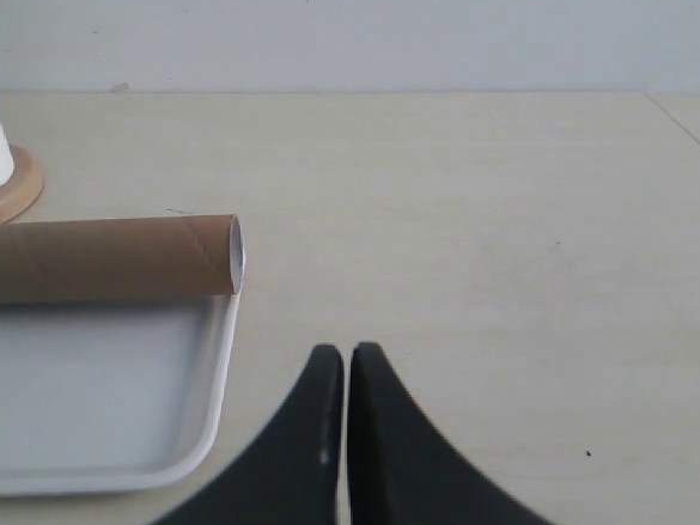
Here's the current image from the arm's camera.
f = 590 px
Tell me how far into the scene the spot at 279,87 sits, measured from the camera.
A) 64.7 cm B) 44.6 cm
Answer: A
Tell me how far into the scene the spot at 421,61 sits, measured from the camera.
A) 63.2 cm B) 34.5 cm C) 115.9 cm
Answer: A
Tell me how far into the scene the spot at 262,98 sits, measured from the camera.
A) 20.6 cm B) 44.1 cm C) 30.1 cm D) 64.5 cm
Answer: D
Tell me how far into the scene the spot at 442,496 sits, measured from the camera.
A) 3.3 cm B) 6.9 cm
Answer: B
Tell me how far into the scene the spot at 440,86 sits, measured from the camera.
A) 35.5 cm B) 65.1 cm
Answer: B
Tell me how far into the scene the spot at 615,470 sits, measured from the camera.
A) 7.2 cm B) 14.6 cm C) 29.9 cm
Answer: C
